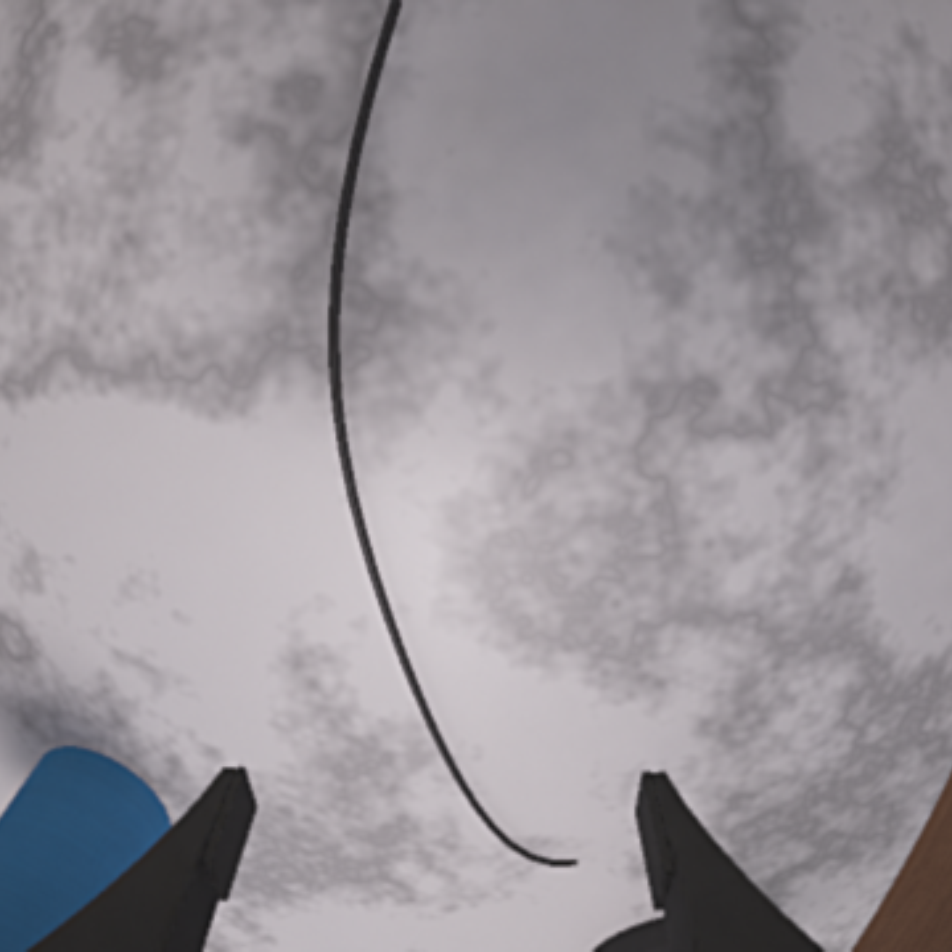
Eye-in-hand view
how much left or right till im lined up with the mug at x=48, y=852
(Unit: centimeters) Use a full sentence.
Relative to the jaws, the side-to-side position of the mug at x=48, y=852 is 15.1 centimeters to the left.
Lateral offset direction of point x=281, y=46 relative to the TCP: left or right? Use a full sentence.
With respect to the fingers, point x=281, y=46 is located on the left.
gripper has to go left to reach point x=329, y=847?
Yes
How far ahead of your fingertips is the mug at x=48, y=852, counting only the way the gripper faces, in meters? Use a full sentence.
In the gripper's forward direction, the gap from the tips to the mug at x=48, y=852 measures 0.042 meters.
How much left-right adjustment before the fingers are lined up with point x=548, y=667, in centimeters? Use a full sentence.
Centering the tool tip on point x=548, y=667 calls for a sideways translation of 2.9 centimeters to the right.
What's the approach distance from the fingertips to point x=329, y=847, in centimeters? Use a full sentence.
Moving straight along its axis, the tool tip reaches the level of point x=329, y=847 after 9.8 centimeters.
